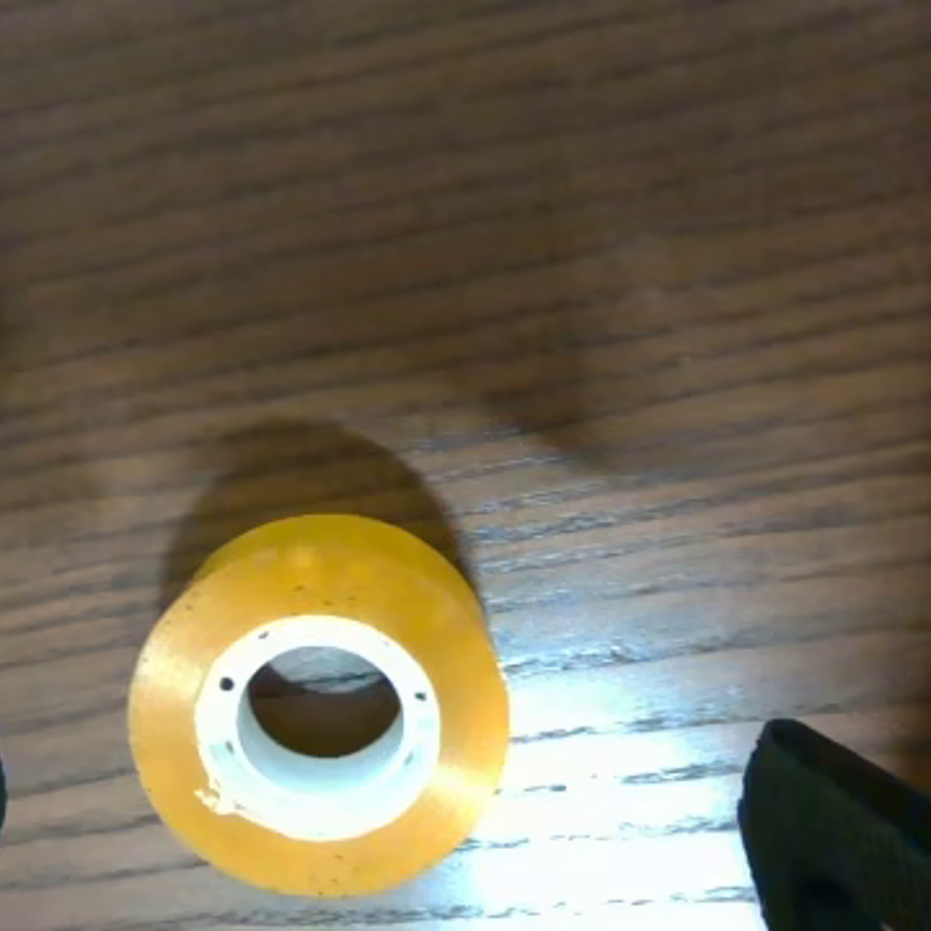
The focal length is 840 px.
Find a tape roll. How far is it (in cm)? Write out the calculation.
Pixel: (316, 826)
Edge pixels: (137, 770), (493, 651)
Apparent span = sqrt((493 - 137)^2 + (770 - 651)^2) = 375 px
Physical span ≈ 5.5 cm
Depth = focal length * physical span / apparent span = 840 * 5.5 / 375 = 12.3 cm
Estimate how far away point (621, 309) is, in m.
0.126
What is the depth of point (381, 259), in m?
0.126
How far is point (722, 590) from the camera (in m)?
0.134
